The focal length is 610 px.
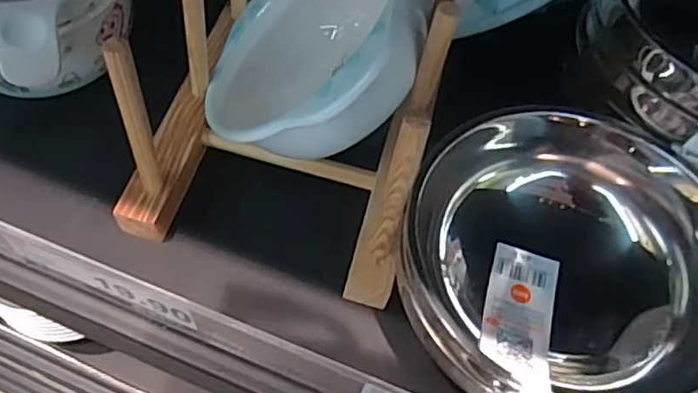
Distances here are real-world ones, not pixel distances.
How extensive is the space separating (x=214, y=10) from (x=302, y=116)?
0.454ft

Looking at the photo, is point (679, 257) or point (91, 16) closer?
point (679, 257)

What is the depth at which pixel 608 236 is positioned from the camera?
24.5 centimetres

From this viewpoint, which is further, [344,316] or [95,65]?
[95,65]

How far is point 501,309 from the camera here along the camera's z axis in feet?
0.835

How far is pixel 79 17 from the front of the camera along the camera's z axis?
0.924 feet

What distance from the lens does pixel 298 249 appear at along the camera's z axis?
342 mm

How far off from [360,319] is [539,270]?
7.8cm

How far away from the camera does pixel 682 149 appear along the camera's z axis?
0.801 feet

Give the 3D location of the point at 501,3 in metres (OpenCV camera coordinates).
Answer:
(0.073, -0.094, 0.299)

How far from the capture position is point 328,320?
0.902 ft

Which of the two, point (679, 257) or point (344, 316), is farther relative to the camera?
point (344, 316)

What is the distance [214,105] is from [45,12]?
0.286ft

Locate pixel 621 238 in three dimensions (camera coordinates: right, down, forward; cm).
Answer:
(10.0, 1.5, 24.3)

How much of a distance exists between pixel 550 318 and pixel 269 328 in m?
0.114

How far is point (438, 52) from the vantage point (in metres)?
0.239

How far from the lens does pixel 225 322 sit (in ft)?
0.845

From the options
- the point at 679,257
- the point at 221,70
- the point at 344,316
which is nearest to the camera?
the point at 679,257

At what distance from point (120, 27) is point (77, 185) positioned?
102 mm

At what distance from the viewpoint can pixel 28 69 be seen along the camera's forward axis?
261 mm

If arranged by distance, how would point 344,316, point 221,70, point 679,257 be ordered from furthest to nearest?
point 221,70 → point 344,316 → point 679,257

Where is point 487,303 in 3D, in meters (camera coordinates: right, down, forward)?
(0.054, 0.041, 0.255)

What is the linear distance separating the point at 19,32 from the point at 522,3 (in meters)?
0.234
